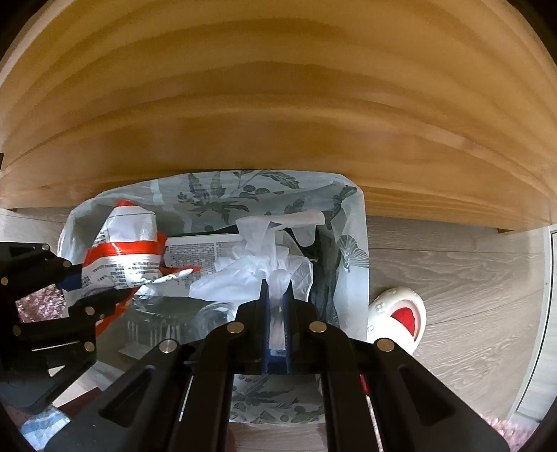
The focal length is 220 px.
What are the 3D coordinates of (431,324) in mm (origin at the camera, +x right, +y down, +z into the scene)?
(286, 182, 300)

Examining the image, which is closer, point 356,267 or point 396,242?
point 356,267

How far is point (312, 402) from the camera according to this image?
0.130m

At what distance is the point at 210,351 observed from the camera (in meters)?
0.062

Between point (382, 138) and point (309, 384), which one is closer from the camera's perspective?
point (382, 138)

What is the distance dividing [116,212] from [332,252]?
0.533 feet

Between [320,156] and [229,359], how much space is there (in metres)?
0.119

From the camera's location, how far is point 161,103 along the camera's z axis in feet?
0.262

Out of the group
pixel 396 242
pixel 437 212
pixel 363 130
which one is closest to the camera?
pixel 363 130

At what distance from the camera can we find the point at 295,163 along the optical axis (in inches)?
5.53

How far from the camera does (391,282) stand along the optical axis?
31.3cm

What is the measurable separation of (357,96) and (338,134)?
0.100ft

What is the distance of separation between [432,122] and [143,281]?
20.3 cm

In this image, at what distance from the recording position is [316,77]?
68mm

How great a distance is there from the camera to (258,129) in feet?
0.343

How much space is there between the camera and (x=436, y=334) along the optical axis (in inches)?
11.64

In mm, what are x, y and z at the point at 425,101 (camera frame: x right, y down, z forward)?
(64, -54, 67)

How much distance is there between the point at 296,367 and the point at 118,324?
0.789 feet

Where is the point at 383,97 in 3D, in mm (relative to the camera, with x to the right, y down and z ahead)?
(44, -54, 72)

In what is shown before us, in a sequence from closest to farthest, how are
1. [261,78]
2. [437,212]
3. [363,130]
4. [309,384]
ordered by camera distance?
[261,78], [363,130], [309,384], [437,212]

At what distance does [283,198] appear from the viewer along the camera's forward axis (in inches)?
6.67

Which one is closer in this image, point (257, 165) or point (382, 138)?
point (382, 138)

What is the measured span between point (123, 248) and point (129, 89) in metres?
0.107
